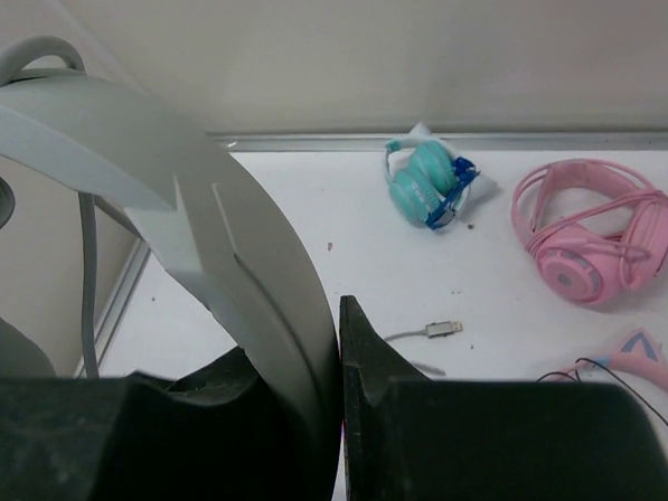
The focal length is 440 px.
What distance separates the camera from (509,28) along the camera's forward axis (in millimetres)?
566

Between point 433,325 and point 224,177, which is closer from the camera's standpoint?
point 224,177

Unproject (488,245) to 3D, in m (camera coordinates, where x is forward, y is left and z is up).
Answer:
(0.643, -0.227, 0.007)

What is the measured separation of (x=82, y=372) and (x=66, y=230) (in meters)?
0.255

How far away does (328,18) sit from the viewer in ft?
2.038

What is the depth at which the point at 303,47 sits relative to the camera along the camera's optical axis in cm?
68.3

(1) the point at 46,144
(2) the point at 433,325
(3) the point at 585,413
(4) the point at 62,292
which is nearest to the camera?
(3) the point at 585,413

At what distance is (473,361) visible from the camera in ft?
1.886

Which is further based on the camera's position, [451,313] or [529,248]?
[451,313]

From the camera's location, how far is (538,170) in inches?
24.66

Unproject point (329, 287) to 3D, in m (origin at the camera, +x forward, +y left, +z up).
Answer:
(0.689, 0.007, -0.058)

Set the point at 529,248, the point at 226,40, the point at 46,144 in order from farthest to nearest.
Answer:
the point at 226,40, the point at 529,248, the point at 46,144

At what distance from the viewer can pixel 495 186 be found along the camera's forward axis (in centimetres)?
65.9

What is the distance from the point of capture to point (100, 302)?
829 mm

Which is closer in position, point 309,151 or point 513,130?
point 513,130

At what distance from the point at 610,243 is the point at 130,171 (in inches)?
21.32

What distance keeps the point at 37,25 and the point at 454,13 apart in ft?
2.117

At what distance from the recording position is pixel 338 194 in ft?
2.521

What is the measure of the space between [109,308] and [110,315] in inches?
0.82

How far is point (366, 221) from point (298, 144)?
0.241 m

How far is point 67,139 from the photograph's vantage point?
0.255 feet

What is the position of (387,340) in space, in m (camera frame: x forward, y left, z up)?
(0.623, -0.076, -0.128)

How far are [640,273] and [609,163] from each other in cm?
18.8
